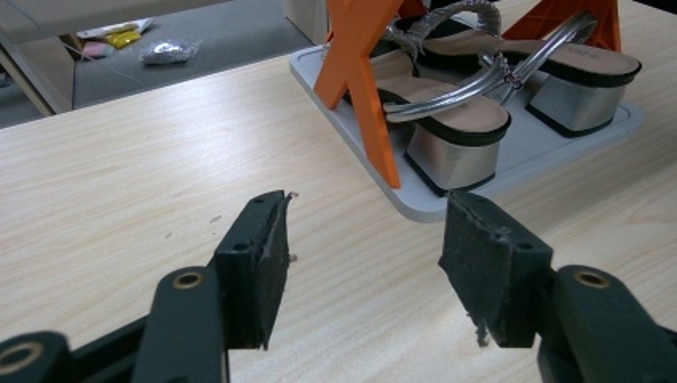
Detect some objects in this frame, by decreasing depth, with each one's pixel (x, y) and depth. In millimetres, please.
- yellow packet: [118, 40]; 1913 mm
- clear plastic bag: [163, 51]; 1747 mm
- gray plastic tray: [529, 149]; 273 mm
- silver sandal: [585, 86]; 254 mm
- orange plastic rack: [358, 24]; 212 mm
- silver sandal: [459, 133]; 208 mm

